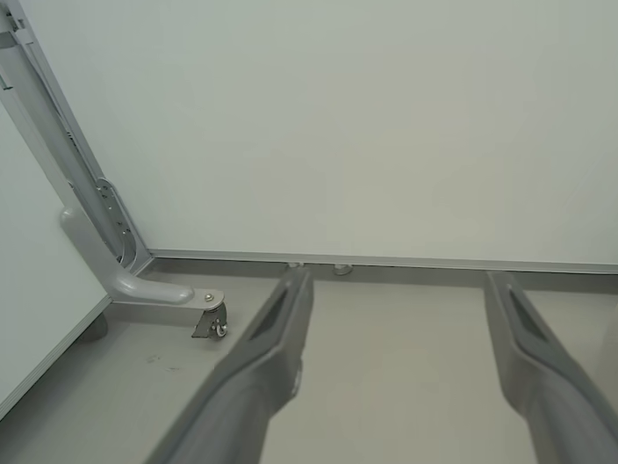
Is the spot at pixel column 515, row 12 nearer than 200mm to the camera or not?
no
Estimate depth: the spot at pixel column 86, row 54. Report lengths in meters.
Roughly 0.706m.
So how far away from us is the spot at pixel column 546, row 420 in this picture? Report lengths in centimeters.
About 6.6cm.
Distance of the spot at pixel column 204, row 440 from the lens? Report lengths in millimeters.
68mm or so.
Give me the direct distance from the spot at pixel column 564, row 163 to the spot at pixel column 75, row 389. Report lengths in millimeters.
They're about 840mm apart.
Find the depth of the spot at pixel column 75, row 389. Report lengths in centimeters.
Its depth is about 76.1cm.
